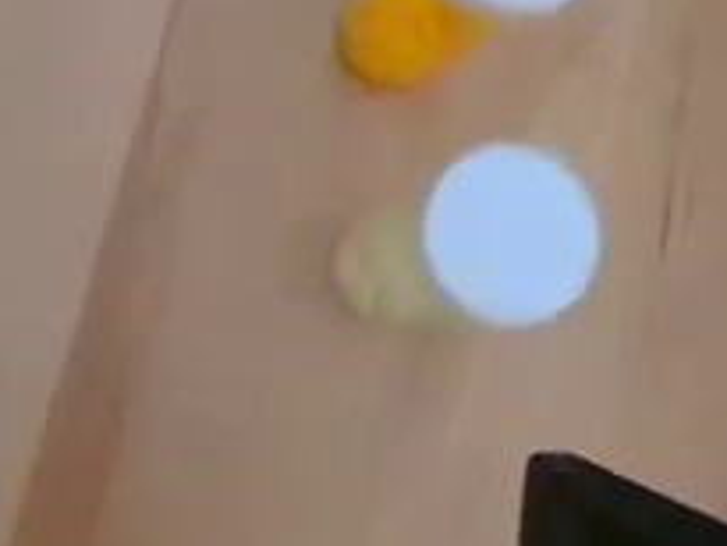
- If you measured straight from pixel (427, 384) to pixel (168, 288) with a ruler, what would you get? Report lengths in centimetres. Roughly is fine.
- About 5 cm, straight-line.
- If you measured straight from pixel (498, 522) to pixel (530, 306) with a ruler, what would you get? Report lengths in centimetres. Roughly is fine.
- About 7 cm, straight-line.
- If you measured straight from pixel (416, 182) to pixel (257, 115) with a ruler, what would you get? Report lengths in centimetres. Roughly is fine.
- About 3 cm, straight-line.
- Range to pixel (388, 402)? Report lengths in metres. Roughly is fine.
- I'd say 0.22 m.
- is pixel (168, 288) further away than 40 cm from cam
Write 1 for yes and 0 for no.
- 0
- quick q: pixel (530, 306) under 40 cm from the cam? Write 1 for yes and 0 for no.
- 1
